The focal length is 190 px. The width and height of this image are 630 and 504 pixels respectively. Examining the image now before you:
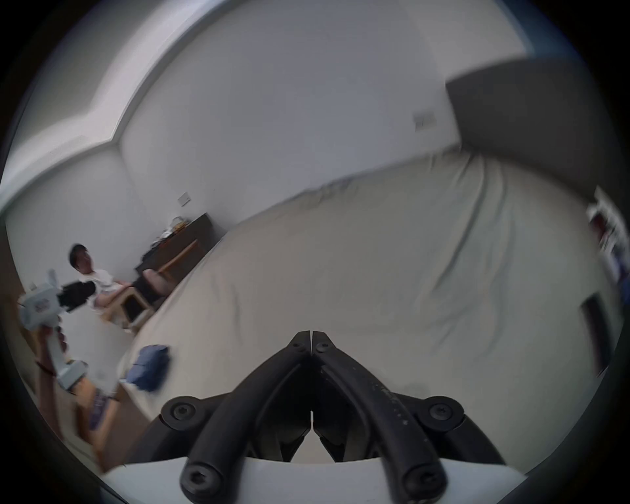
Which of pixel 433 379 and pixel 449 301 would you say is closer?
pixel 433 379

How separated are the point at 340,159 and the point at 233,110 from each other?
2.996ft

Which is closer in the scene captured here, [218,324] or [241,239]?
[218,324]

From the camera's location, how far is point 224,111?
1.06 meters

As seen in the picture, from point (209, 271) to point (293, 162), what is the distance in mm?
941

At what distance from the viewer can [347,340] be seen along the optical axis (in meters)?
0.30

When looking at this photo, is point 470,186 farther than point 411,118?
No

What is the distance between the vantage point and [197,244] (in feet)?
4.45

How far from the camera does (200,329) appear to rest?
0.48 metres

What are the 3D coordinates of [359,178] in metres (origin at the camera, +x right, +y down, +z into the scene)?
(0.287, -0.475, 1.124)

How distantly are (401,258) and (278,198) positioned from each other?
123.6 centimetres

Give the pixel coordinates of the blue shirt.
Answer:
(150, 366)

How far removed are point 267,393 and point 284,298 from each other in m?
0.42

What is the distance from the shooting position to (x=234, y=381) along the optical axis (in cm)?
30.0

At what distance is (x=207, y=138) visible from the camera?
1188 millimetres

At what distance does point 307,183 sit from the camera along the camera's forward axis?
134.4 centimetres

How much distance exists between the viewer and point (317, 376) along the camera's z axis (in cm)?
7.7

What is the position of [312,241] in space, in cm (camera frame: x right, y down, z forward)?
(-0.9, -3.9, 66.6)
